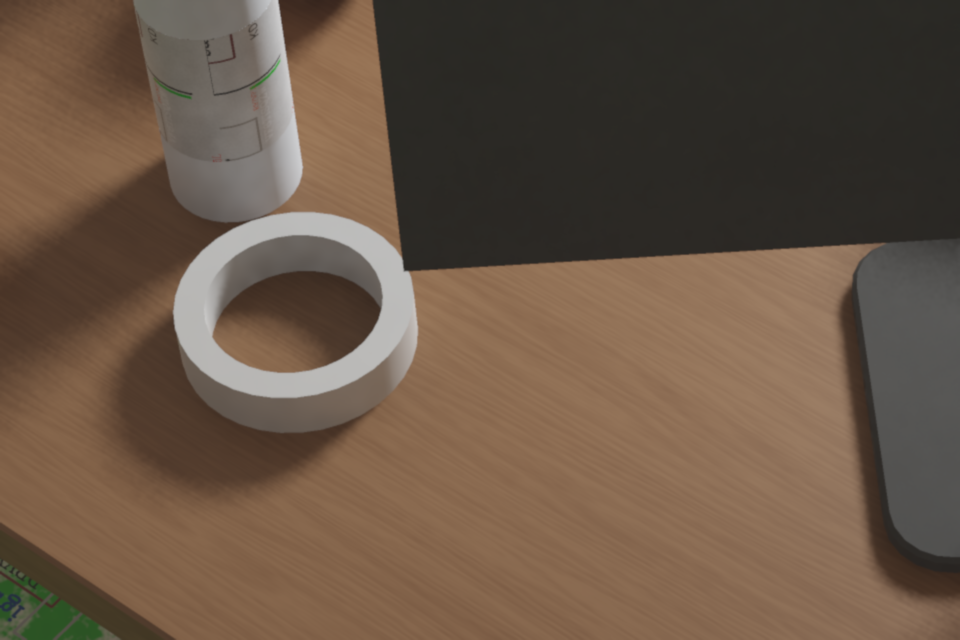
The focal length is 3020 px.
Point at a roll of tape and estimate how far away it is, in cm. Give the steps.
Pixel: (314, 388)
Edges: (178, 339), (414, 305)
Apparent span = sqrt((414 - 178)**2 + (339 - 305)**2) = 238 px
Real span ~ 10.0 cm
Distance from the camera = focal length * real span / apparent span = 3020 * 10.0 / 238 = 126.9 cm
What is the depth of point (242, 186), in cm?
132.3
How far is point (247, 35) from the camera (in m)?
1.26
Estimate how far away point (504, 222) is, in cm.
115.0
